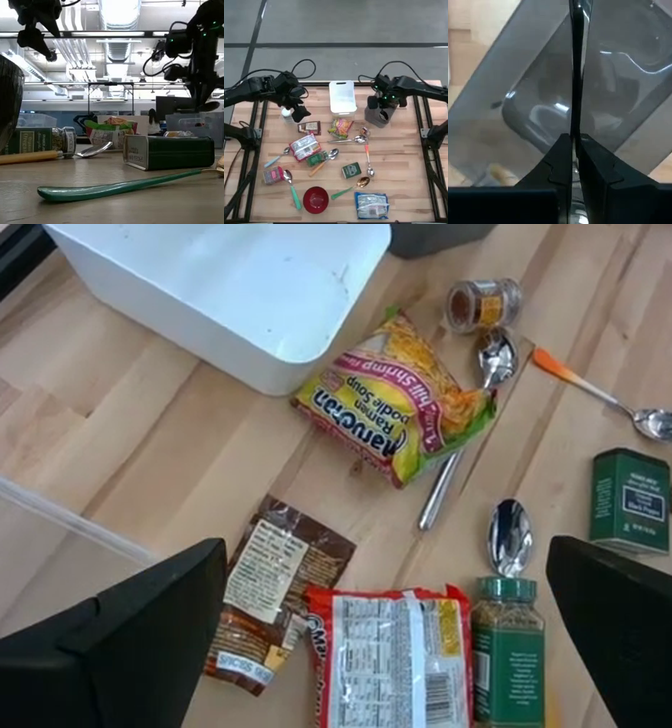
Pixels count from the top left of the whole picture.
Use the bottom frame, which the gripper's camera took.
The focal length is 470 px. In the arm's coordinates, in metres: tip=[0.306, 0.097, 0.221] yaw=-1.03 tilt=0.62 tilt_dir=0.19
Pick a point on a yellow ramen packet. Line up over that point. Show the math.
Yellow ramen packet: pixel (394, 393)
Spot straight below the gripper: (284, 572)
Gap right in the image ≈ 0.066 m
Gap up in the image ≈ 0.118 m
Image right, in the arm's axes = (cos(yaw), sin(yaw)) = (cos(-1.03), sin(-1.03)) = (0.515, -0.857)
Image up, in the arm's axes = (-sin(yaw), cos(yaw)) = (0.857, 0.515)
Move = gap right · image right + gap up · image up = 0.066 · (0.515, -0.857) + 0.118 · (0.857, 0.515) = (0.135, 0.004) m
New position = tip + move = (0.306, 0.097) + (0.135, 0.004) = (0.441, 0.101) m
Distance to move = √(0.135² + 0.004²) = 0.135 m
Lined up before the move (within 0.02 m)? 0.135 ≥ 0.02, so no
